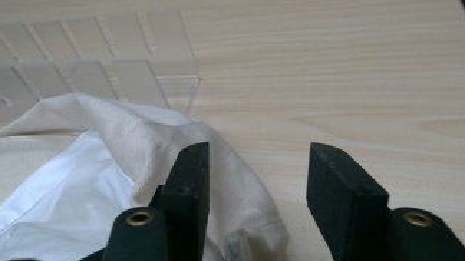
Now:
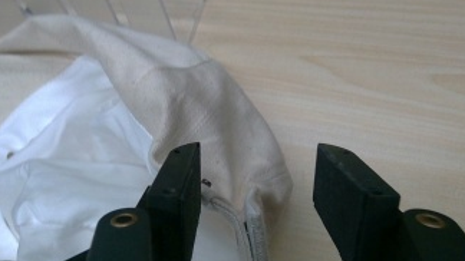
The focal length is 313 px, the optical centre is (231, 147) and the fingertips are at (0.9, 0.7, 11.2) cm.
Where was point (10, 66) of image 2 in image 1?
[19, 145]
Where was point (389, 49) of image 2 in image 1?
[376, 104]
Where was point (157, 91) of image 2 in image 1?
[142, 139]
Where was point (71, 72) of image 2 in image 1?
[73, 147]
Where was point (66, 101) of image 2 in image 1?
[67, 173]
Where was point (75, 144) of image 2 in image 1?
[70, 213]
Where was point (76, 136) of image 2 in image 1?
[72, 205]
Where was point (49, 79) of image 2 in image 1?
[53, 155]
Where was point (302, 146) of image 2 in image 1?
[298, 202]
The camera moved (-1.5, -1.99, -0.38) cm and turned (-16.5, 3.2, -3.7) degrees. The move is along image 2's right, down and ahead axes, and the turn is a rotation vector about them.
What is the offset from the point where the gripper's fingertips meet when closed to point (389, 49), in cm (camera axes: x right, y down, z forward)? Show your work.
In image 1: (376, 104)
Lens distortion: small
With the camera's turn undone = (376, 104) rotated by (16.5, -3.2, 3.7) degrees = (371, 18)
Shift in y = 18 − 49 = -31 px
Pixels from centre = 18 − 147 = -129 px
Depth = (focal length × move down − pixels from centre × move ahead) ÷ shift = (313 × (-1.99) − (-129) × (-0.38)) ÷ (-31) = (-622.87 − 49.02) ÷ (-31) = -671.89 ÷ (-31) = 21.7 cm
Right of the camera = (x − centre x) × depth ÷ focal length = (389 − 231) × 21.7 ÷ 313 = 11.0 cm
Down from the camera = (y − centre y) × depth ÷ focal length = (49 − 147) × 21.7 ÷ 313 = -6.8 cm
Offset = (right, down, depth) − fingertips = (11.0, -6.8, 21.7) − (0.9, 0.7, 11.2) = (10.1, -7.5, 10.5) cm
Between the fingers? no
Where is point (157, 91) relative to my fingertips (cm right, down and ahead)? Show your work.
In image 1: (142, 139)
Lens distortion: small
With the camera's turn undone = (142, 139) rotated by (16.5, -3.2, 3.7) degrees = (121, 38)
Shift in y = 38 − 91 = -53 px
Pixels from centre = 38 − 147 = -109 px
Depth = (focal length × move down − pixels from centre × move ahead) ÷ shift = (313 × (-1.99) − (-109) × (-0.38)) ÷ (-53) = (-622.87 − 41.42) ÷ (-53) = -664.29 ÷ (-53) = 12.5 cm
Right of the camera = (x − centre x) × depth ÷ focal length = (157 − 231) × 12.5 ÷ 313 = -3.0 cm
Down from the camera = (y − centre y) × depth ÷ focal length = (91 − 147) × 12.5 ÷ 313 = -2.2 cm
Offset = (right, down, depth) − fingertips = (-3.0, -2.2, 12.5) − (0.9, 0.7, 11.2) = (-3.9, -2.9, 1.3) cm
Between the fingers? no
